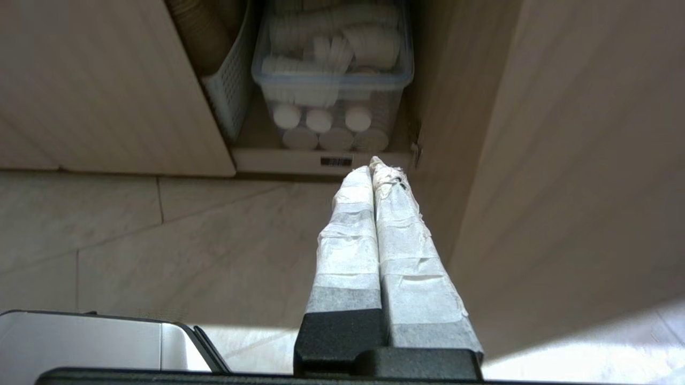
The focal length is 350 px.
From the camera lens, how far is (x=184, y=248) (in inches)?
30.25

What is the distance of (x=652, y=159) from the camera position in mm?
195

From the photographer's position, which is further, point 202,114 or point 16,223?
point 16,223

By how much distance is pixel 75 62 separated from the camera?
54.1cm

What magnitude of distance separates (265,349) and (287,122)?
1.498 ft

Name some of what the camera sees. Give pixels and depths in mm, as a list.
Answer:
- white slotted basket (227,90): 722 mm

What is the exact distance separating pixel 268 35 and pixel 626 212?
696mm

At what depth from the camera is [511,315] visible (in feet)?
1.193

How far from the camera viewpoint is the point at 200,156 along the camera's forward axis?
74.7 centimetres

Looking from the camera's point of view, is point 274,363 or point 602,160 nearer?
point 602,160

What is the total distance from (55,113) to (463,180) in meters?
0.740

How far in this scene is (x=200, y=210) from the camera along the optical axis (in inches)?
32.32

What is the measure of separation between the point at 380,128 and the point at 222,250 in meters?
0.441

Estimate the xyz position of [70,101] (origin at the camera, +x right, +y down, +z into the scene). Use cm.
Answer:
(-49.4, -16.6, 61.5)

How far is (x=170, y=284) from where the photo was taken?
2.378 ft

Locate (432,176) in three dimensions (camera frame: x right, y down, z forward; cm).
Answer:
(15.7, -3.0, 61.5)

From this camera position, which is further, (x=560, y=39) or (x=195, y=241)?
(x=195, y=241)

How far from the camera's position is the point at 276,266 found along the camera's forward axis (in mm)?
750
